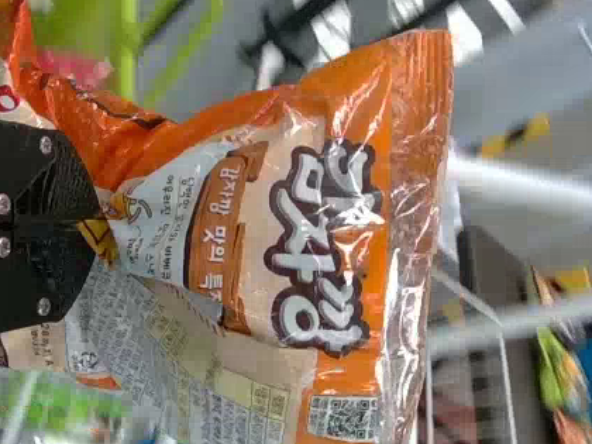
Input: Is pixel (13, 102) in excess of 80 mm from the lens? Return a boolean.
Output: True
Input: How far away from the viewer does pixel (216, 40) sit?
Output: 2060 mm.
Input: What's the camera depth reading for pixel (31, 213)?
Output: 149 mm.
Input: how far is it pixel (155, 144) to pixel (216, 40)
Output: 2007 mm.
